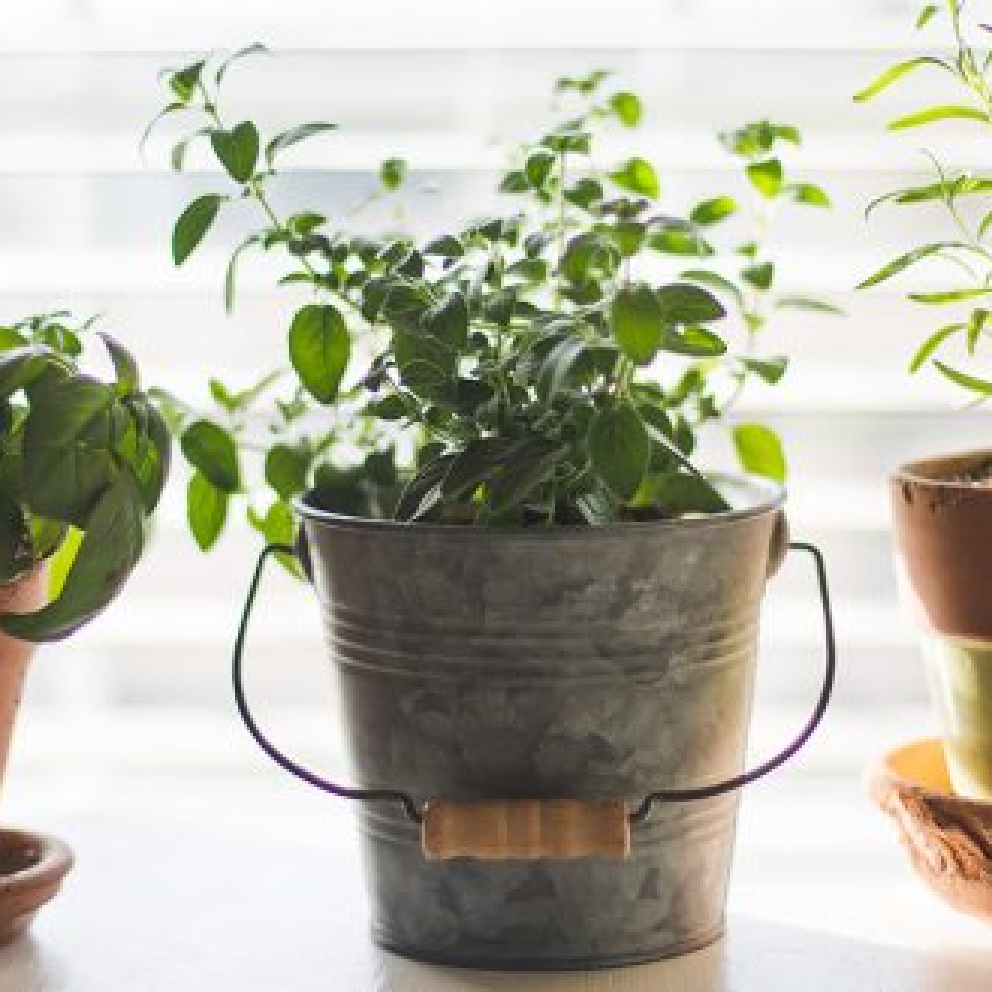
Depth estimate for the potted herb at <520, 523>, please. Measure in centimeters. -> About 98.4 centimeters from the camera.
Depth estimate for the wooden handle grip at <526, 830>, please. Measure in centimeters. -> About 94.6 centimeters from the camera.
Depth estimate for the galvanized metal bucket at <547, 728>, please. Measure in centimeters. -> About 95.7 centimeters from the camera.
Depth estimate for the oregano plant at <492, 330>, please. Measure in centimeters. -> About 98.8 centimeters from the camera.
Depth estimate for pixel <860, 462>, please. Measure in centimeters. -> About 119.5 centimeters from the camera.
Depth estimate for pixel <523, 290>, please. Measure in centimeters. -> About 100.0 centimeters from the camera.
